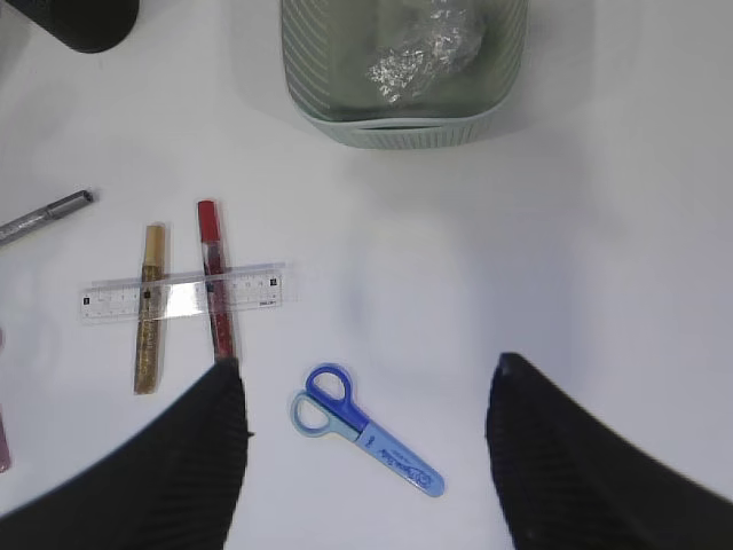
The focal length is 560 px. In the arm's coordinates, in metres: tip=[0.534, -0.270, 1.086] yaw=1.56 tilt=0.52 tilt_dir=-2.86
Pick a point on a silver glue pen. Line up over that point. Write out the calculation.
Silver glue pen: at (39, 218)
Where the gripper would land: (423, 315)
Gap right in the picture ≈ -0.312 m
Gap up in the picture ≈ 0.081 m
Picture right, in the arm's axes = (cos(yaw), sin(yaw)) = (cos(1.56), sin(1.56)) = (0.011, 1.000)
Picture up, in the arm's axes = (-sin(yaw), cos(yaw)) = (-1.000, 0.011)
Move = gap right × picture right + gap up × picture up = -0.312 × (0.011, 1.000) + 0.081 × (-1.000, 0.011) = (-0.084, -0.311) m
Target = tip + move = (0.534, -0.270) + (-0.084, -0.311) = (0.450, -0.581) m
Length of the move = √((-0.084)² + (-0.311)²) = 0.322 m
Lined up before moving (within 0.02 m)? 0.322 ≥ 0.02, so no
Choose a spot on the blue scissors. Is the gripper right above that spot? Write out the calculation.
Blue scissors: at (347, 421)
Where the gripper would land: (423, 315)
Gap right in the picture ≈ -0.055 m
Gap up in the picture ≈ -0.076 m
Picture right, in the arm's axes = (cos(yaw), sin(yaw)) = (cos(1.56), sin(1.56)) = (0.011, 1.000)
Picture up, in the arm's axes = (-sin(yaw), cos(yaw)) = (-1.000, 0.011)
Move = gap right × picture right + gap up × picture up = -0.055 × (0.011, 1.000) + (-0.076) × (-1.000, 0.011) = (0.075, -0.056) m
Target = tip + move = (0.534, -0.270) + (0.075, -0.056) = (0.609, -0.326) m
Length of the move = √(0.075² + (-0.056)²) = 0.094 m
Lined up (within 0.02 m)? 0.094 ≥ 0.02, so no
